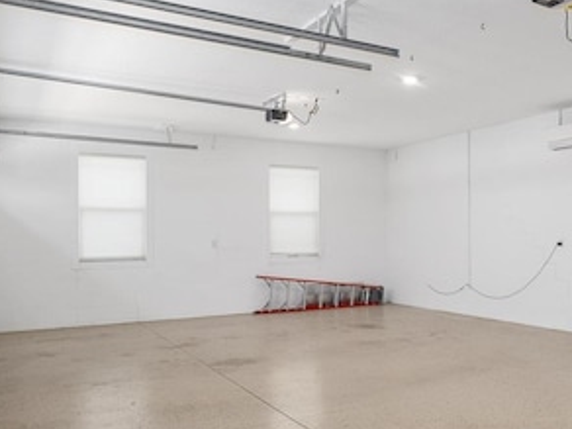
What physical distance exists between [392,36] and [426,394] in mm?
2720

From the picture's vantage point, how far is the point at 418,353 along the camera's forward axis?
557cm

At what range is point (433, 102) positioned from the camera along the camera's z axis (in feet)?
21.2

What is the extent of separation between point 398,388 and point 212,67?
328 centimetres

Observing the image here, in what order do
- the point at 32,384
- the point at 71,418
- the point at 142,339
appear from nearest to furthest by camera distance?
the point at 71,418 → the point at 32,384 → the point at 142,339

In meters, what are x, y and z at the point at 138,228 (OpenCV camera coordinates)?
(-2.02, 0.22, 8.63)

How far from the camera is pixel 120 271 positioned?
8420 millimetres

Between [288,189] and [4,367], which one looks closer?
[4,367]

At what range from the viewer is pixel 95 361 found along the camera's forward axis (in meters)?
5.81

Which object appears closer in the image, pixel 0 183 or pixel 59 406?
pixel 59 406

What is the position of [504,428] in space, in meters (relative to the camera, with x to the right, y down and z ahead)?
(1.32, 1.30, 3.24)

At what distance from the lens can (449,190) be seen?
28.2 feet

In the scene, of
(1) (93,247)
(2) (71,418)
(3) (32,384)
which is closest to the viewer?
(2) (71,418)

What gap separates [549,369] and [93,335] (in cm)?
532

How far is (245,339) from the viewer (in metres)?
6.69

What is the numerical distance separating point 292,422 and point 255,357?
2.10 meters

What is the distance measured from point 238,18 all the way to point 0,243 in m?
5.37

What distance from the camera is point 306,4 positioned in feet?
12.7

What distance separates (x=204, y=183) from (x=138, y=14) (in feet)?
15.6

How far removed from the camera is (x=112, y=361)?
5.77 meters

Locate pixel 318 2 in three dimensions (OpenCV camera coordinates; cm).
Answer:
(24, -138, 382)

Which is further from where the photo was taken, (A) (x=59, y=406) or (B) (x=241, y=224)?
(B) (x=241, y=224)

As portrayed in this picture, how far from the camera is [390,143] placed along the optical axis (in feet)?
31.3
